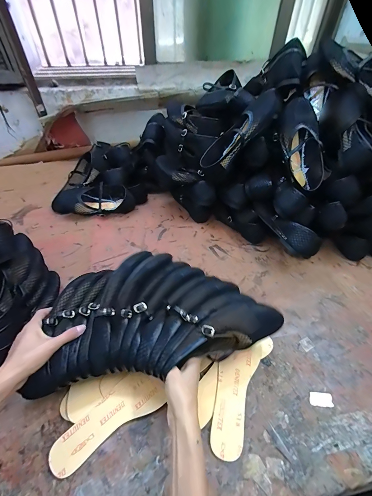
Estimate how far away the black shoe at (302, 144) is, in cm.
61.5
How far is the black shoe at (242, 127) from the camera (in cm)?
59.9
